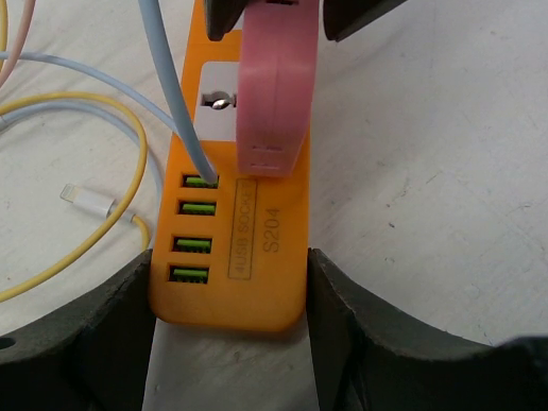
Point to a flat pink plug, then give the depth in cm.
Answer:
[277, 70], 8.6 cm

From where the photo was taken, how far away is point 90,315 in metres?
0.088

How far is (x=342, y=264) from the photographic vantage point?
157 millimetres

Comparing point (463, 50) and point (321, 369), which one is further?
point (463, 50)

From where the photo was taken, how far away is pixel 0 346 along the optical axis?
0.233ft

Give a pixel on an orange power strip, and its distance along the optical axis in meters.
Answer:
(235, 251), 0.127 meters

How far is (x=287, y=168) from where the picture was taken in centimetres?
11.7

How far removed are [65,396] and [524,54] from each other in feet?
0.712

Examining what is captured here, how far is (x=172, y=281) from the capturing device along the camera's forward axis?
0.125 metres

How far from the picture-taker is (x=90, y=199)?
0.163 m

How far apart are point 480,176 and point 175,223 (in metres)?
0.122

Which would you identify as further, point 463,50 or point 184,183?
point 463,50

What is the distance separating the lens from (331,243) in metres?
0.160

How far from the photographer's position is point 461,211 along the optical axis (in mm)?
164

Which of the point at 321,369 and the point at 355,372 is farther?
the point at 321,369

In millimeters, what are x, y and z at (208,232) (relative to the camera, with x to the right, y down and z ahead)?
(-20, 8, 129)

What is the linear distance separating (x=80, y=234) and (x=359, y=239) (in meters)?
0.110

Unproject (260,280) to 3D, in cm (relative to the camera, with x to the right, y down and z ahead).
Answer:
(-0.4, 2.2, 12.4)

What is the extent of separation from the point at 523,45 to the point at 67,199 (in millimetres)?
212
